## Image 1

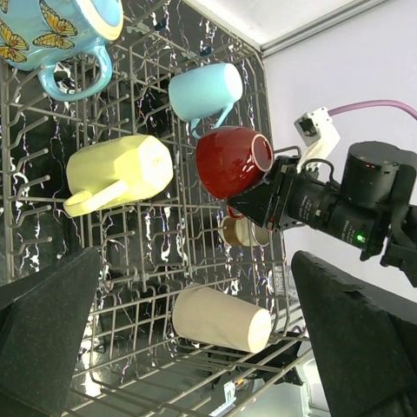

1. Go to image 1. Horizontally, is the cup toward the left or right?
left
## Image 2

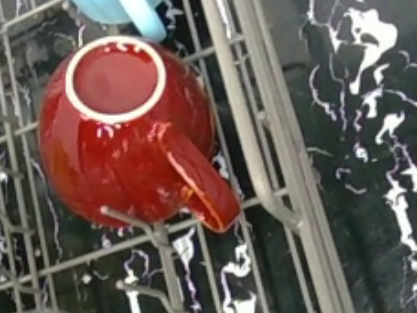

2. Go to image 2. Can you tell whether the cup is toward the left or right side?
left
